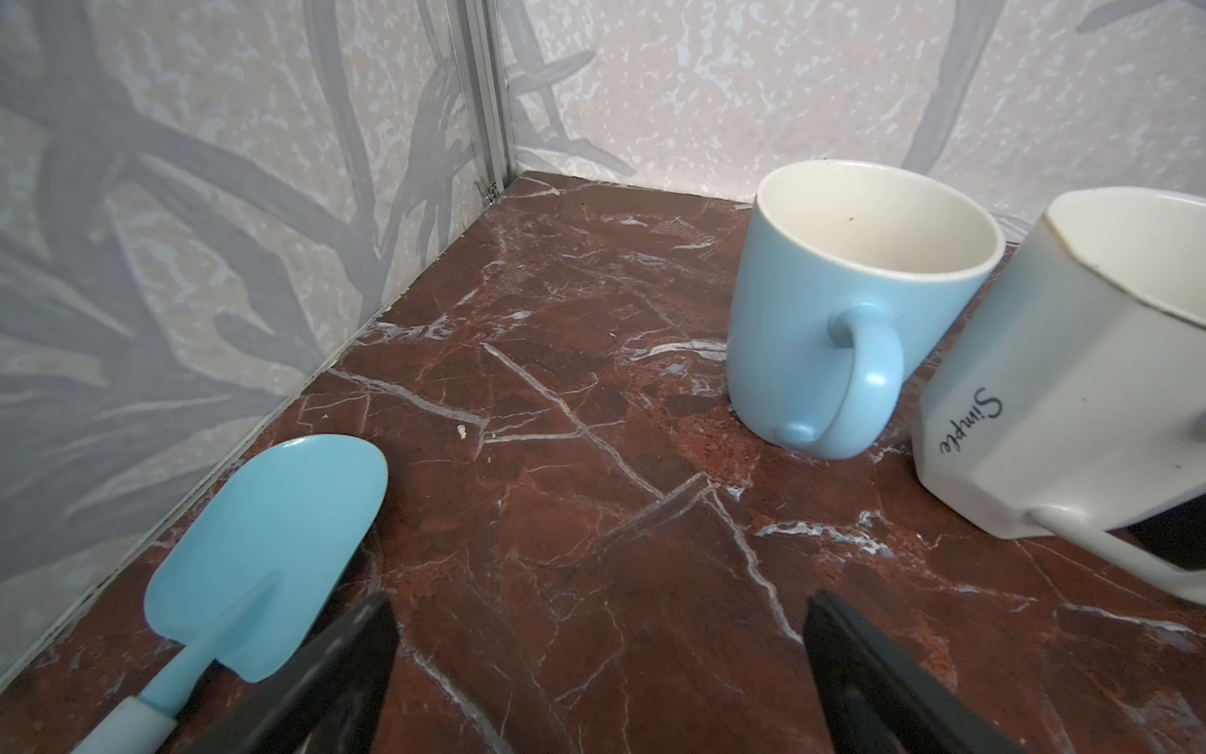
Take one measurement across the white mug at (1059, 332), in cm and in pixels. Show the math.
Actual size ≈ 10.7 cm
Edge pixels: (1059, 196), (1059, 535)
Size in the image = 535 - 196 = 339 px
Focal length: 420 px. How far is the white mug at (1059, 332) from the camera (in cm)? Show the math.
Depth = focal length * actual size / size in the image = 420 * 10.7 / 339 = 13.3 cm
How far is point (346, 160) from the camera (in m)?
0.305
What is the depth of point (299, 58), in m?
0.261
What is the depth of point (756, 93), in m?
0.363
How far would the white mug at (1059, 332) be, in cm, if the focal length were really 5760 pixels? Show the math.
Depth = focal length * actual size / size in the image = 5760 * 10.7 / 339 = 181.8 cm
